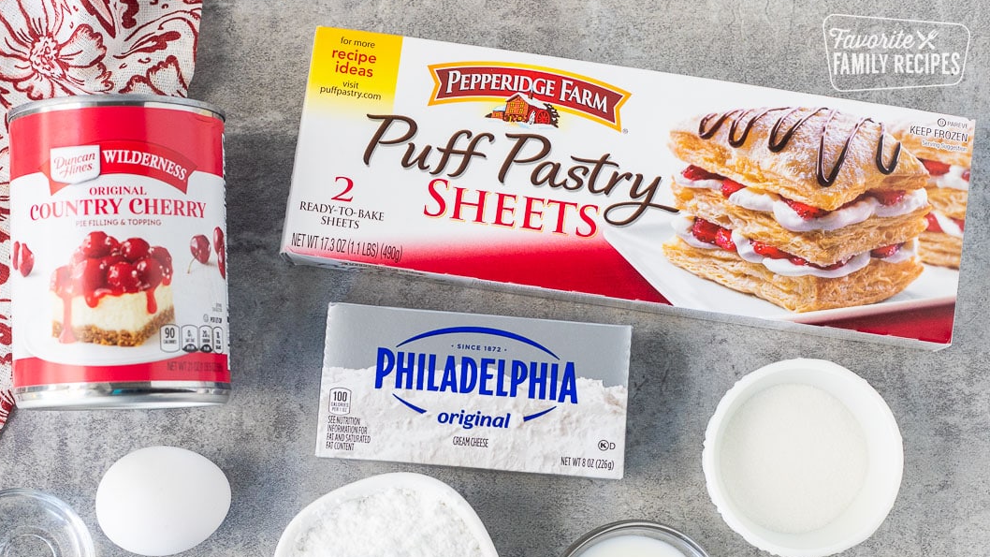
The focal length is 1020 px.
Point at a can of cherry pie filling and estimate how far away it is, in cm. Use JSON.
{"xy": [118, 253], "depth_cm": 35.9}
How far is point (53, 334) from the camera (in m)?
0.361
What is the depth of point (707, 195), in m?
0.410
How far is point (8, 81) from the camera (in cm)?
43.0
